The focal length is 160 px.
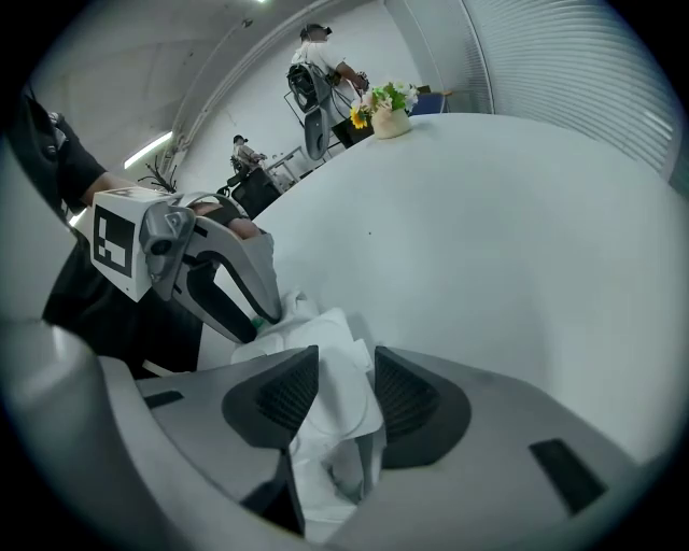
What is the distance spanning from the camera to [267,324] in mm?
156

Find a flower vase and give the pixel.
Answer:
(388,114)

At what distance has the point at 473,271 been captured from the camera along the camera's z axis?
122mm

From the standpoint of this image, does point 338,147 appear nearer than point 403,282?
No

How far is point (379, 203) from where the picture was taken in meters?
0.237

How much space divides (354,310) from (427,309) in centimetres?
6.8

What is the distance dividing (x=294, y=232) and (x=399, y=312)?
0.266m

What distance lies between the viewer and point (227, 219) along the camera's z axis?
4.90 inches

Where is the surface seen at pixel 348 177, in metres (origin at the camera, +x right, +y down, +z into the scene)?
(0.007, -0.233, 0.361)

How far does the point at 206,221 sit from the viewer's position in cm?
10.6

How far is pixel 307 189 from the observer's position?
1.503ft

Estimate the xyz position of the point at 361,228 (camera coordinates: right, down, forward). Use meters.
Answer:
(0.022, -0.062, 0.222)

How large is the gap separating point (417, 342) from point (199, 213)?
21.0 cm

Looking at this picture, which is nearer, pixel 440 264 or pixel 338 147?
pixel 440 264

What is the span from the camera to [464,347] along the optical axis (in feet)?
0.321

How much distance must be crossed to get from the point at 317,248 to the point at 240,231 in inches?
4.97

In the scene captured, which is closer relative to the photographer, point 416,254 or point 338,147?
point 416,254

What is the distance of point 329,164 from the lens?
0.530m
